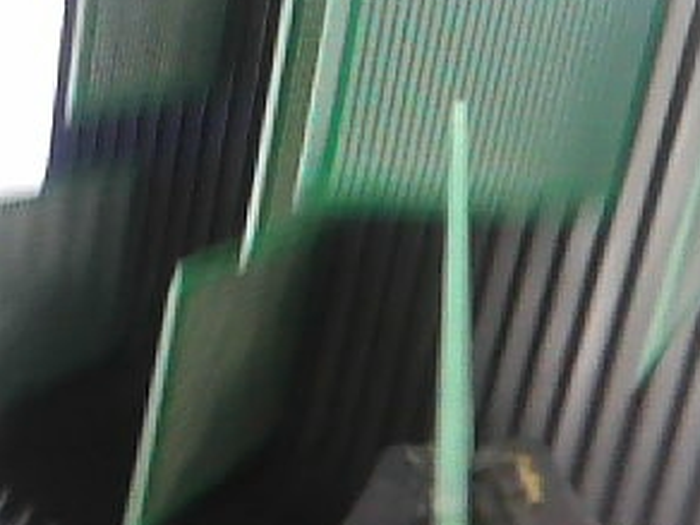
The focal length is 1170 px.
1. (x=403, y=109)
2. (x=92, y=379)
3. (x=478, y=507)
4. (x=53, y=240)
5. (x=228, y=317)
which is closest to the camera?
(x=478, y=507)

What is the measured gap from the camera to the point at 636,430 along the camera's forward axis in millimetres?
256

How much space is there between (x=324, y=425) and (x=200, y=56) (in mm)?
103

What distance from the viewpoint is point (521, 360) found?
0.274 meters

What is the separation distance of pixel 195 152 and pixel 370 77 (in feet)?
0.435

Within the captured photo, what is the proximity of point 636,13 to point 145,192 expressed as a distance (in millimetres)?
169

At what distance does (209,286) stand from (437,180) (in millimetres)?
58

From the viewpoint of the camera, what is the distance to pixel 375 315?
301mm

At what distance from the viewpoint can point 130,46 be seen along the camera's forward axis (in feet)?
0.932

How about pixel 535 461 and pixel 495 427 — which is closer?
pixel 535 461

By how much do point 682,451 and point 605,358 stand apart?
2.6 centimetres

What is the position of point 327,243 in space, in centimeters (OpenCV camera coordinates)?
(-0.6, -0.5, 30.9)

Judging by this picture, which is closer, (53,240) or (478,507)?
(478,507)

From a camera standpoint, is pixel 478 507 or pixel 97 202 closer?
pixel 478 507

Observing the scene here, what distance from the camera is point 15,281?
1.042 feet

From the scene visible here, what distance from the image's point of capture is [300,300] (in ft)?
1.026

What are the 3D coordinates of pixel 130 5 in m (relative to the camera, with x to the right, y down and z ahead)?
(-0.051, -0.060, 0.280)

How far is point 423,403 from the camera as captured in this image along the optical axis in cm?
29.3

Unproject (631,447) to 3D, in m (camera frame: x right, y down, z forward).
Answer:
(0.062, 0.041, 0.256)

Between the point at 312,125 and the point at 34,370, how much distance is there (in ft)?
0.505

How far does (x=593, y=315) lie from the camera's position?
26.0cm

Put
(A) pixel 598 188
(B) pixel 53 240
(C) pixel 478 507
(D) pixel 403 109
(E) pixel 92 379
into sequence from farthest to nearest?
(E) pixel 92 379 → (B) pixel 53 240 → (A) pixel 598 188 → (D) pixel 403 109 → (C) pixel 478 507

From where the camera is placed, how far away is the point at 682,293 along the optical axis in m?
0.239
